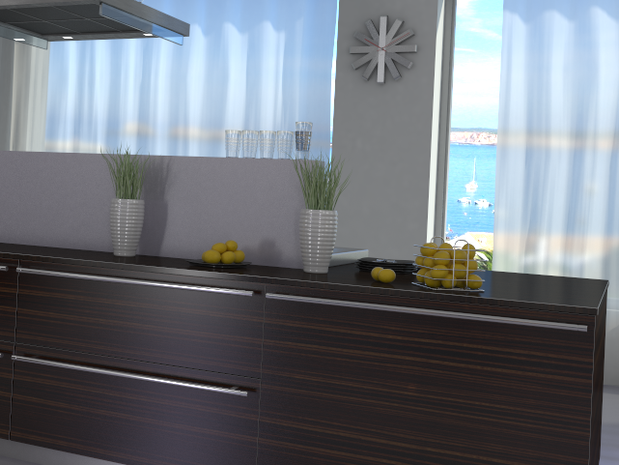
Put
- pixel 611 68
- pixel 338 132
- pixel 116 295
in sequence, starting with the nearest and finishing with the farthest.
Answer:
pixel 116 295 → pixel 611 68 → pixel 338 132

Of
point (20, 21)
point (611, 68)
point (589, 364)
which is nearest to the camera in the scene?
point (589, 364)

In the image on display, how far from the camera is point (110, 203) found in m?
3.84

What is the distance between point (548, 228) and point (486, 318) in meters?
3.50

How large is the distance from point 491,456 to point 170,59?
16.5 feet

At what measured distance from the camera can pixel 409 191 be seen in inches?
248

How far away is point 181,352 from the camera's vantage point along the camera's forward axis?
126 inches

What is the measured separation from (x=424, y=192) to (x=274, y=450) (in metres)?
3.50

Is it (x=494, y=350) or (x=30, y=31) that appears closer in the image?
(x=494, y=350)

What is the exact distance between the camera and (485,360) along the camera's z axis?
9.23 ft

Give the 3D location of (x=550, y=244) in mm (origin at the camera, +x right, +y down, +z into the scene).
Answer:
(1653, 74, 6072)

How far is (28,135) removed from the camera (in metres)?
7.58

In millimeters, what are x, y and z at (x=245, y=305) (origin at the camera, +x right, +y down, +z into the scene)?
(-231, 264, 3097)

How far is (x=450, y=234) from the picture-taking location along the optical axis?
6.48m

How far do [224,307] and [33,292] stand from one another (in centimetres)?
86

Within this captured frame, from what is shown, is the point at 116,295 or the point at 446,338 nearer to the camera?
the point at 446,338

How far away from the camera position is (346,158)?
21.2 feet

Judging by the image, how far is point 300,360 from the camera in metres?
3.03

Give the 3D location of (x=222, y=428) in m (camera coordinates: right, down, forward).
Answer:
(-0.32, 0.71, 3.14)

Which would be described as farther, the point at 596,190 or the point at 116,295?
the point at 596,190

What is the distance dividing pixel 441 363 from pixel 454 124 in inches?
152

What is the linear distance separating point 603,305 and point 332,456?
119cm

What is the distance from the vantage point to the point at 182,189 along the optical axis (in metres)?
3.71
